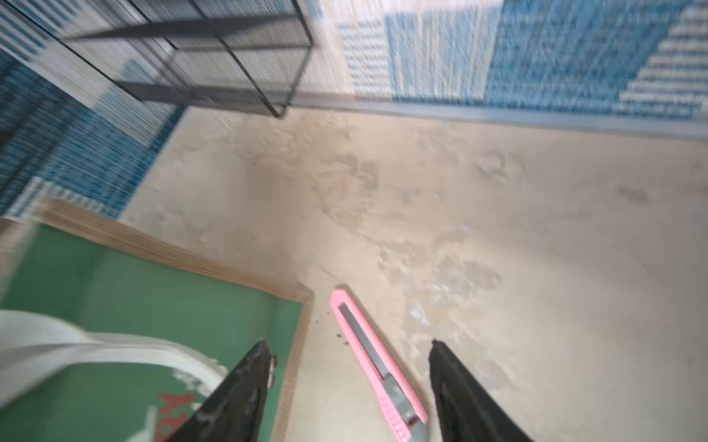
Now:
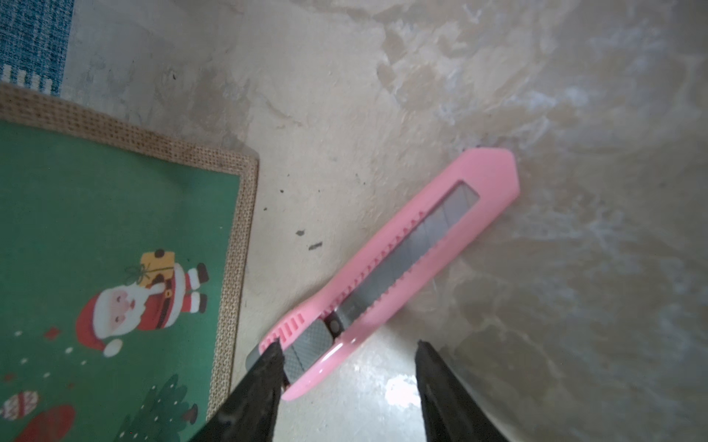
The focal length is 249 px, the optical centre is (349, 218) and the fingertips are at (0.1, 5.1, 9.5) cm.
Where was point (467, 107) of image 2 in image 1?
[413, 286]
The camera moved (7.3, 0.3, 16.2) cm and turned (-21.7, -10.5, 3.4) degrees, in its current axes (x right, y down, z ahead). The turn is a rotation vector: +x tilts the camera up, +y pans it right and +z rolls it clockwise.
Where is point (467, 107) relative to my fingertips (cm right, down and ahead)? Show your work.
Same point in image 1: (413, 286)
Lens distortion: small, but non-square pixels can throw off triangulation
Depth ≈ 10.0 cm
Right of the camera ≈ 4.8 cm
Down from the camera ≈ -4.2 cm
From the fingertips = (right, down, depth) − fingertips = (4.8, -4.2, 10.0) − (0.1, 5.1, 9.5) = (4.7, -9.3, 0.5) cm
Between the fingers? no
